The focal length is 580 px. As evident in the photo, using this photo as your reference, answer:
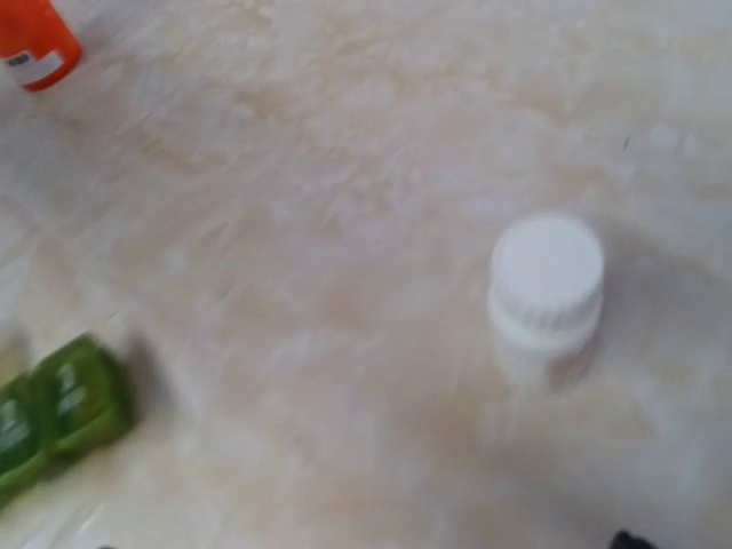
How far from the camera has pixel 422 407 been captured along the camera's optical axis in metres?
0.194

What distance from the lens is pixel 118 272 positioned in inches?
10.21

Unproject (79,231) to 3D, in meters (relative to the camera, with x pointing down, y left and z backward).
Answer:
(-0.022, 0.144, -0.282)

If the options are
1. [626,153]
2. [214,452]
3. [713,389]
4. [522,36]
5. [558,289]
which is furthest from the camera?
[522,36]

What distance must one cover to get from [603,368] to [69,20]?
469 mm

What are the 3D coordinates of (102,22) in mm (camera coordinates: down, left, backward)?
(-195, 199, -406)

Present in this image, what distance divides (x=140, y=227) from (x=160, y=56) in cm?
14.5

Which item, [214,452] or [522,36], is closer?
[214,452]

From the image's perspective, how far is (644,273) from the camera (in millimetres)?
200

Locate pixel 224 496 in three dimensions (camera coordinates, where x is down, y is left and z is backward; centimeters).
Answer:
(7.7, 4.7, -19.2)

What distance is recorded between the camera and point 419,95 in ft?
0.901

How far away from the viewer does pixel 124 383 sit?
0.218m

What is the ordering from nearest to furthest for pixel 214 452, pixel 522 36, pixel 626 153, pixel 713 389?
pixel 713 389
pixel 214 452
pixel 626 153
pixel 522 36

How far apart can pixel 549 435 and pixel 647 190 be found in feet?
0.355

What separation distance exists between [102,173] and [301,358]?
173 mm

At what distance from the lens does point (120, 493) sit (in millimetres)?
200

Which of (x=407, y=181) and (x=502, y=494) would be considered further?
(x=407, y=181)

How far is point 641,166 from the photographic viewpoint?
22.4cm

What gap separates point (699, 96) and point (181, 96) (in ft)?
0.893

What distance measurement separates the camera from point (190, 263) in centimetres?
25.1

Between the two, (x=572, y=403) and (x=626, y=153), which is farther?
(x=626, y=153)

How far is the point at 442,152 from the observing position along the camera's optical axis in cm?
25.2

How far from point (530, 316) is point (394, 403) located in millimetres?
68
